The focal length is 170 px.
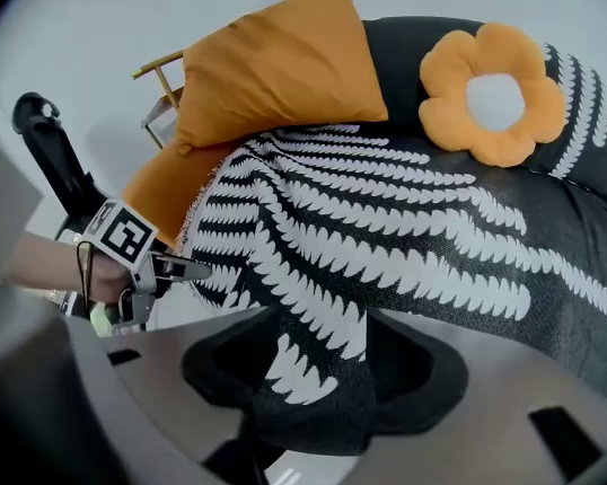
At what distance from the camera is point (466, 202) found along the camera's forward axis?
0.165 metres

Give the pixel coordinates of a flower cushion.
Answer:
(493, 90)

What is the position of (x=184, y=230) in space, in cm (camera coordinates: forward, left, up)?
(38.5, 29.5, 2.5)

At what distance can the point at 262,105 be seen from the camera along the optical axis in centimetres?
28.5

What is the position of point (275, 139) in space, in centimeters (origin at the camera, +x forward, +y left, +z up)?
(50.0, 9.7, 33.3)

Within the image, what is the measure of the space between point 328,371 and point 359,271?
4.04 inches

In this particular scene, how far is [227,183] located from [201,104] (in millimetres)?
199

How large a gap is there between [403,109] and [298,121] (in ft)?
0.818

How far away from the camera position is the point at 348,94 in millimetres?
260

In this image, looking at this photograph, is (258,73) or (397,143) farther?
(397,143)

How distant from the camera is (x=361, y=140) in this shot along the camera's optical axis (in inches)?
14.35

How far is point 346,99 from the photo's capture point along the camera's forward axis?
10.47 inches

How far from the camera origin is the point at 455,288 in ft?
0.459

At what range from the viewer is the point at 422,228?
0.169m

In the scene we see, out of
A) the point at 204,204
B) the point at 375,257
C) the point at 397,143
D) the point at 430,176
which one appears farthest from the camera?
the point at 204,204

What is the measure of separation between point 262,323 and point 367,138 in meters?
0.452

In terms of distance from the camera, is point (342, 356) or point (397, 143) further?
point (397, 143)

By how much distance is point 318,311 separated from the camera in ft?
0.553
